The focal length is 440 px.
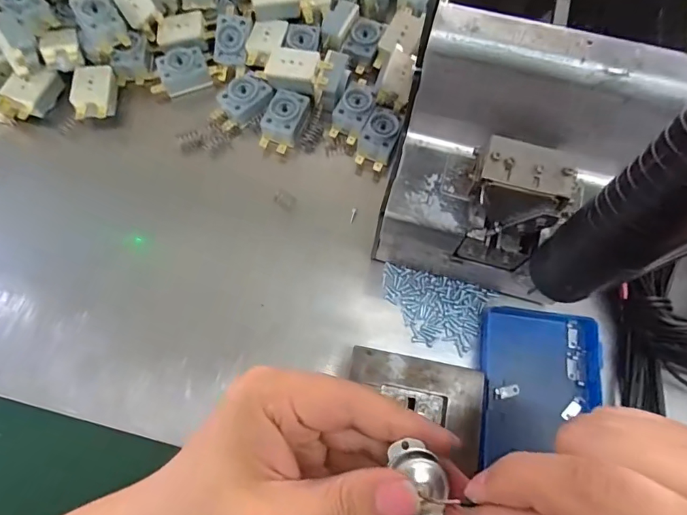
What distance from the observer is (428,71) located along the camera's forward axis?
0.21 m

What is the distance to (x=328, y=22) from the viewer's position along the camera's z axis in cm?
35.8

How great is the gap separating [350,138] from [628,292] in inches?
8.51

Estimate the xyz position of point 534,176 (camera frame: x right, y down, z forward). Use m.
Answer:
(0.093, -0.039, 0.216)

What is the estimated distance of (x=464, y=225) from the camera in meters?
0.23

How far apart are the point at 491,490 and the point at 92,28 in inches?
15.48

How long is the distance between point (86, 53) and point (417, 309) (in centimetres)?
32.6

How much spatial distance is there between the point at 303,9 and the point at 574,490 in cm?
37.3

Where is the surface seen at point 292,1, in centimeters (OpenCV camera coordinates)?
(-4.1, -20.6, 35.5)

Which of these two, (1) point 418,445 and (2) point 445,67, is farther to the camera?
(2) point 445,67

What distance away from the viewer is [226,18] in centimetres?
35.2

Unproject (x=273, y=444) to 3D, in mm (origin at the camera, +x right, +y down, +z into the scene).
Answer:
(-28, 75, 178)

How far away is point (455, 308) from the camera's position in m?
0.30

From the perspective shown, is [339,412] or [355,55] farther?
[355,55]

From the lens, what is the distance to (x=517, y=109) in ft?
0.71

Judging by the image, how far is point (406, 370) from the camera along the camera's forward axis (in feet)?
0.86

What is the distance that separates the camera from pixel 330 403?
0.593 ft

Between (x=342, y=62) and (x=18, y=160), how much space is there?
0.26m

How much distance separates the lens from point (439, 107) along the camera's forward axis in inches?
9.20

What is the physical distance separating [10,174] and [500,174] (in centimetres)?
35.1

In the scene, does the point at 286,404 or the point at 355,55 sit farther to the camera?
the point at 355,55

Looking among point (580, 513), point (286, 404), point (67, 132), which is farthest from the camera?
point (67, 132)

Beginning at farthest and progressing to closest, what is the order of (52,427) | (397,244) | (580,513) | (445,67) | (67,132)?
(52,427) > (67,132) > (397,244) > (445,67) > (580,513)
